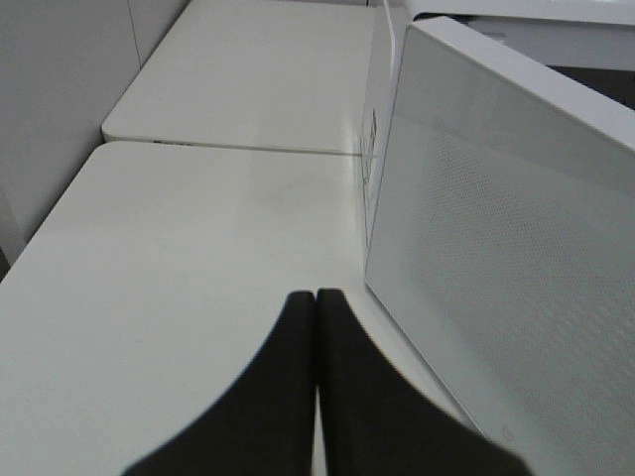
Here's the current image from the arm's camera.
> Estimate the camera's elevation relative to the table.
36.1 centimetres.
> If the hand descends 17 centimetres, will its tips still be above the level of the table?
Yes.
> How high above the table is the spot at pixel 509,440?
2.8 centimetres.
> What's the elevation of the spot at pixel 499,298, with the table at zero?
12.3 centimetres.
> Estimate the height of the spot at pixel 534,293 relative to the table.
14.7 centimetres.
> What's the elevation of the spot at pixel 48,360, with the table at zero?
0.0 centimetres.
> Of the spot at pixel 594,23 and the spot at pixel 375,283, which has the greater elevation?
The spot at pixel 594,23.
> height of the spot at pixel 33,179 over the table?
3.3 centimetres.
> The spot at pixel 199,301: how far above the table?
0.0 centimetres.
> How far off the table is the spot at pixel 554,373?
11.3 centimetres.
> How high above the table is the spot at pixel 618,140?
25.2 centimetres.
